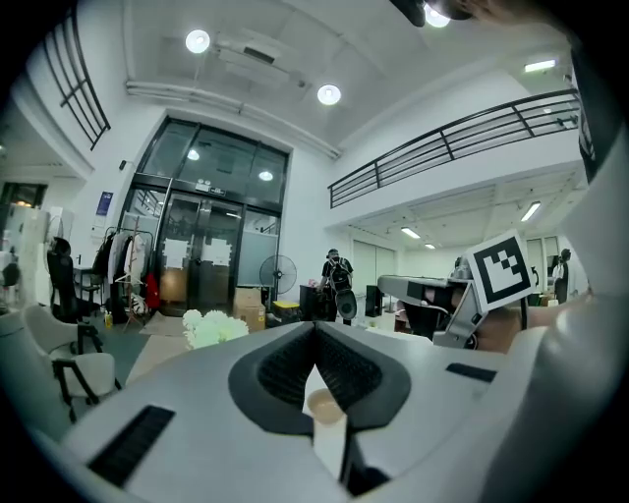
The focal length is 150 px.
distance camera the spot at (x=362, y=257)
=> ~18.8 ft.
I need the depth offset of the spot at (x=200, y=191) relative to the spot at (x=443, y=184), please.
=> ~2.7 ft.
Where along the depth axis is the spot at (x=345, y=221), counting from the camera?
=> ~12.9 ft.
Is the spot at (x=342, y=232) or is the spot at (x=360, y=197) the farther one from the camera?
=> The spot at (x=342, y=232).
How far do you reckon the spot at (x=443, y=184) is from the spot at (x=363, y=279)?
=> ~14.4 ft.
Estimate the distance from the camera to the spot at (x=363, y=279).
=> ~18.6 ft.
